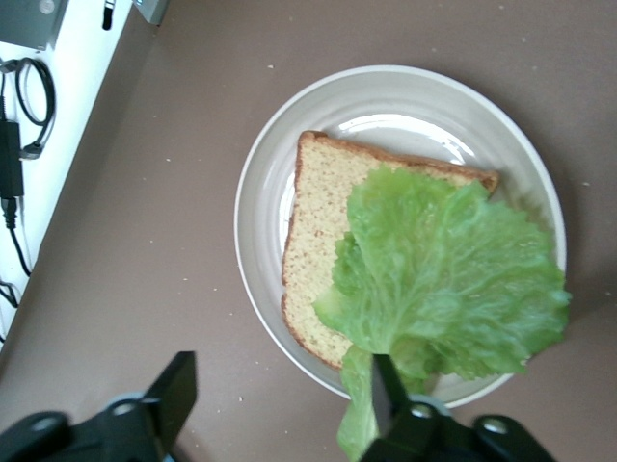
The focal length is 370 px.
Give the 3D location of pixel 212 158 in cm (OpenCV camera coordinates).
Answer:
(-8.2, -6.2, 31.1)

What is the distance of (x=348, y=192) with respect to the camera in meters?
0.218

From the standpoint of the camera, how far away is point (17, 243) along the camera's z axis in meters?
0.580

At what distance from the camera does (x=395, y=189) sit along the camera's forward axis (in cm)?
18.8

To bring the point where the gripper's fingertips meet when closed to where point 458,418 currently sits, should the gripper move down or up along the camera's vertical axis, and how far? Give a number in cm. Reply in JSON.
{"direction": "down", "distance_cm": 5.5}

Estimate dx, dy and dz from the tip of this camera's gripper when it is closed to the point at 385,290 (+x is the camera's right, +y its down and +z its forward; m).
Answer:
(0.048, -0.031, 0.025)

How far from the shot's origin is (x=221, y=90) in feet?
0.964

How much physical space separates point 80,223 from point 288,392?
336mm

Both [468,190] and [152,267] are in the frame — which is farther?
[152,267]

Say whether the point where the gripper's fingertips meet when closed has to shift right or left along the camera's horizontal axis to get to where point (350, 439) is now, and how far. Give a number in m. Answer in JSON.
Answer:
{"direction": "right", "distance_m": 0.032}

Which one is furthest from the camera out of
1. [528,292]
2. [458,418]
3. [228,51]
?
[228,51]

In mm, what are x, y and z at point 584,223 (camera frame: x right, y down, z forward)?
(132, -4, 178)

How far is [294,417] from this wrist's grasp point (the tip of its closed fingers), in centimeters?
16.8

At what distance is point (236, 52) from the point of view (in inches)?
10.98

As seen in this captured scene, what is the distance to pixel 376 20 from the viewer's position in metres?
0.218

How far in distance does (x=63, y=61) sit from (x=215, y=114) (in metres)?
0.264

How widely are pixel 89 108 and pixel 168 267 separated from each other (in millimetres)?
207

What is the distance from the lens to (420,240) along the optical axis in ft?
0.601

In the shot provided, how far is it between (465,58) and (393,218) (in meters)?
0.095

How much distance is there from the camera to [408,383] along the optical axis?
0.640ft

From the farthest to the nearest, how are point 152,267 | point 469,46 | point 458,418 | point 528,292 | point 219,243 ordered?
point 152,267, point 219,243, point 458,418, point 469,46, point 528,292

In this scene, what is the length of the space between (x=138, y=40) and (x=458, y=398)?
384 mm

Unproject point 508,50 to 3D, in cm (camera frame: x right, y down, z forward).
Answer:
(9.8, -9.1, 18.4)

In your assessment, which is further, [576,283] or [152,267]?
[152,267]

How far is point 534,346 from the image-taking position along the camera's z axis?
165mm

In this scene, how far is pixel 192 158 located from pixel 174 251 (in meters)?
0.094

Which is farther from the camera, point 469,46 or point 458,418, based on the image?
point 458,418
